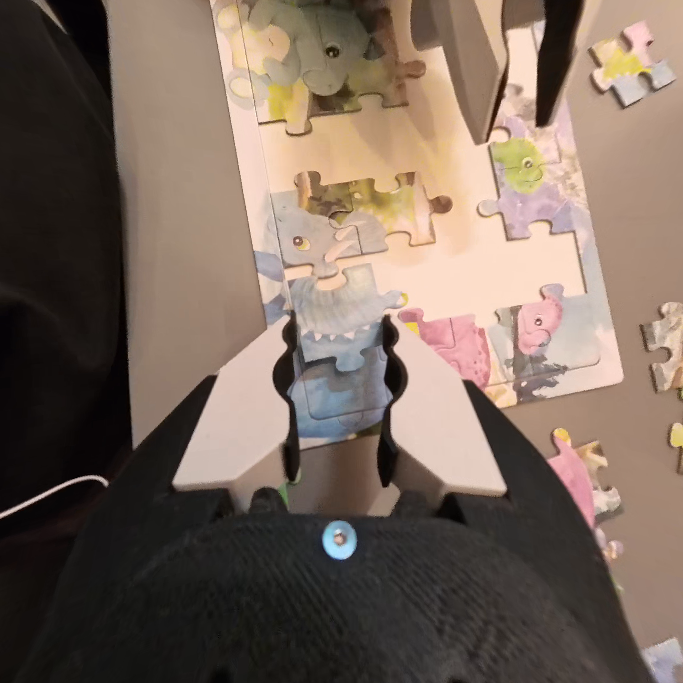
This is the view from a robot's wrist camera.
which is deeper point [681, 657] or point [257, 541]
Point [681, 657].
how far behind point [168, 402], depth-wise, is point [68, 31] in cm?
~6.7cm.
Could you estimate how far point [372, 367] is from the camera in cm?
~17.2cm.
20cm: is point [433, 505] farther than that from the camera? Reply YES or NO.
NO.
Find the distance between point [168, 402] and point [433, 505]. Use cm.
~15.3cm.
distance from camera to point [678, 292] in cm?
~19.1cm.
